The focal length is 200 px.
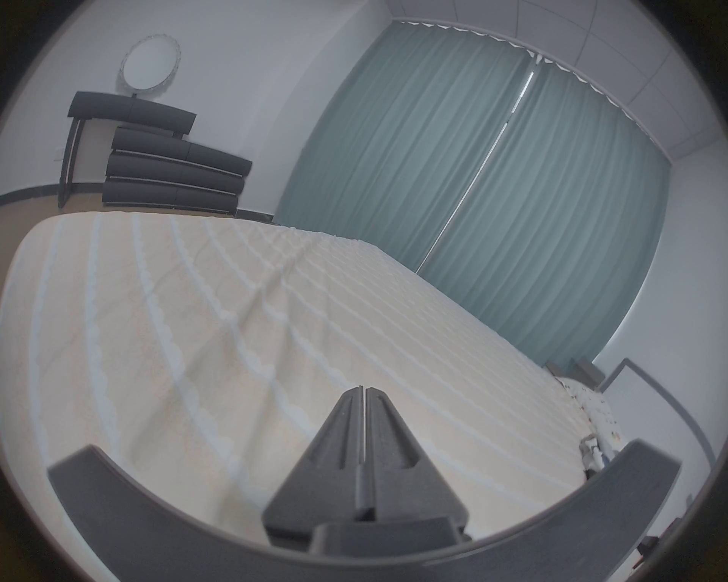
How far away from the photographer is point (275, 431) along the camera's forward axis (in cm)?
14.0

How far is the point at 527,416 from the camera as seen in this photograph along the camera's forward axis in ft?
1.17

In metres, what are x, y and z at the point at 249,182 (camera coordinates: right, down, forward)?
(-1.136, -1.082, 1.639)

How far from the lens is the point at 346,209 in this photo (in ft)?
5.62

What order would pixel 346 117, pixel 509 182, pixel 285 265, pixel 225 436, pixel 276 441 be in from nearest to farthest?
1. pixel 225 436
2. pixel 276 441
3. pixel 285 265
4. pixel 509 182
5. pixel 346 117

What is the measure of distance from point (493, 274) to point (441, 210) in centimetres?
62.4

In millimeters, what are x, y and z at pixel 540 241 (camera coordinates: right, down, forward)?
(1293, -363, 1111)

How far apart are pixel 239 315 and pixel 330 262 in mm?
386

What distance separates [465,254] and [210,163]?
7.066 ft

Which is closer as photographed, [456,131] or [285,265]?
[285,265]

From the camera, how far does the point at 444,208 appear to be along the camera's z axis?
137.7cm

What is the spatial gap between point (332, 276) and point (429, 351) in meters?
0.29

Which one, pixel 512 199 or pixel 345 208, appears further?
pixel 345 208

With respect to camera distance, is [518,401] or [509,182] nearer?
[518,401]

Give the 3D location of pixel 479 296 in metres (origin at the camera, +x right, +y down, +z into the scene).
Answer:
(0.877, 0.037, 1.366)

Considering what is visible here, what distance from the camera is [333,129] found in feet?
5.29

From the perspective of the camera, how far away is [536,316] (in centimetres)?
119.9

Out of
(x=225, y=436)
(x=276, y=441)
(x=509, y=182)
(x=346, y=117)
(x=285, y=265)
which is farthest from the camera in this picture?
(x=346, y=117)

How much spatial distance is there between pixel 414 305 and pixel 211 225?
0.61 m

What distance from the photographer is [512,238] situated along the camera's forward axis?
47.50 inches

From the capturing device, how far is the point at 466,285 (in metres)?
1.40

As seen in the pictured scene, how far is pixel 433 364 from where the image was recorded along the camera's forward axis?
14.82 inches

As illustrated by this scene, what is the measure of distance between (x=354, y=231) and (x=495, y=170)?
1.26m
